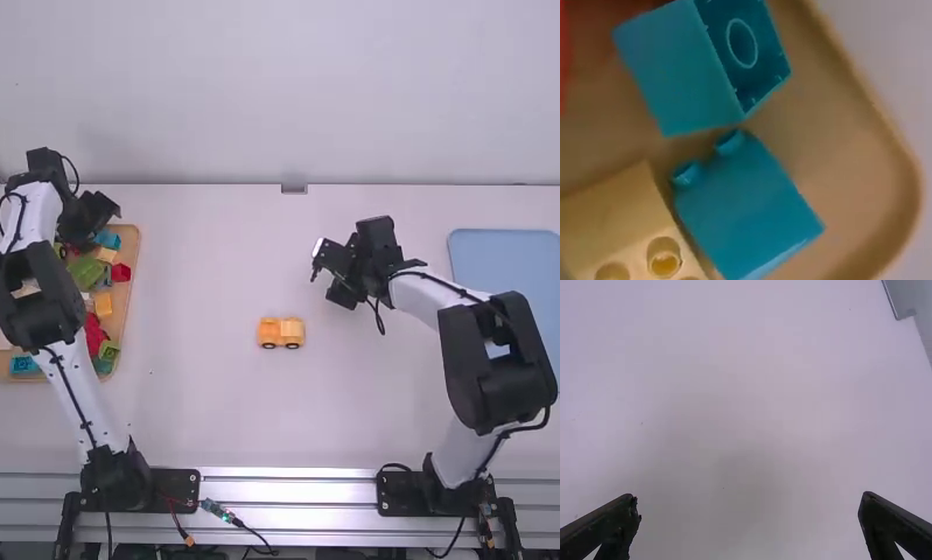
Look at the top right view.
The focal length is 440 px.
Relative to the camera, the pale yellow block located at x=634, y=249 sits at a depth of 5.1 inches.
The distance between the lens and point x=605, y=192 is 5.3 inches.
Point x=721, y=153 and point x=604, y=225 sit about 1.5 inches from each other.
